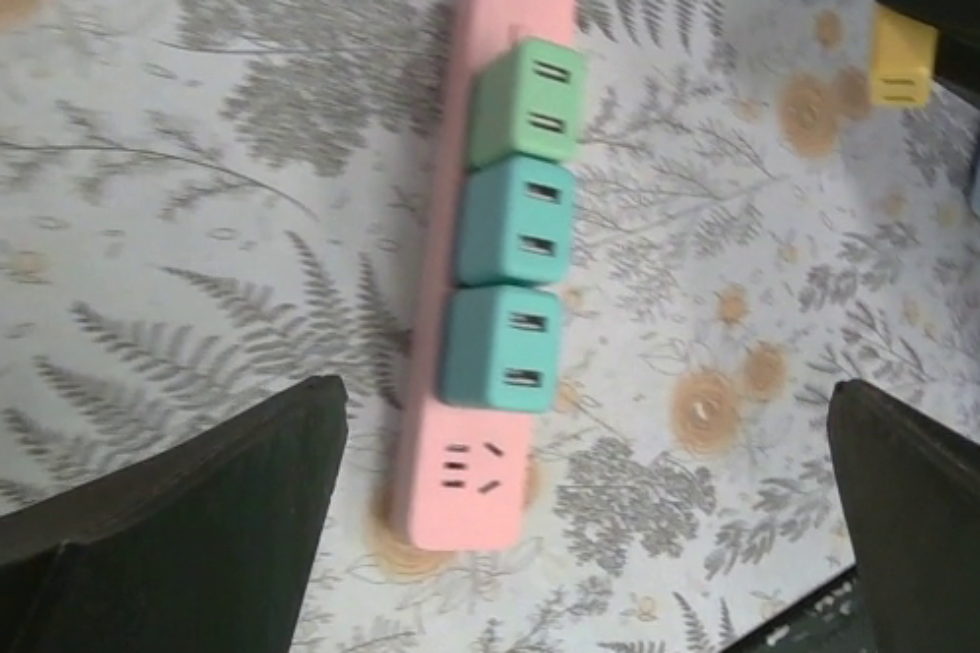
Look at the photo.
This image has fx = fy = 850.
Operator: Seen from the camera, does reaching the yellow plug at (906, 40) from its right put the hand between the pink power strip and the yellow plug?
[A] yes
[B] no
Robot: B
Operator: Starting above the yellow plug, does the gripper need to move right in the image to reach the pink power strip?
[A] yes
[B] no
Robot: B
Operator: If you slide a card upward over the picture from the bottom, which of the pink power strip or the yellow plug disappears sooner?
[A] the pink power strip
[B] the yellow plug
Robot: A
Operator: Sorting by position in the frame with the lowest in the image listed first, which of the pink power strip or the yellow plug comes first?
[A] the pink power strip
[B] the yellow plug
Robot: A
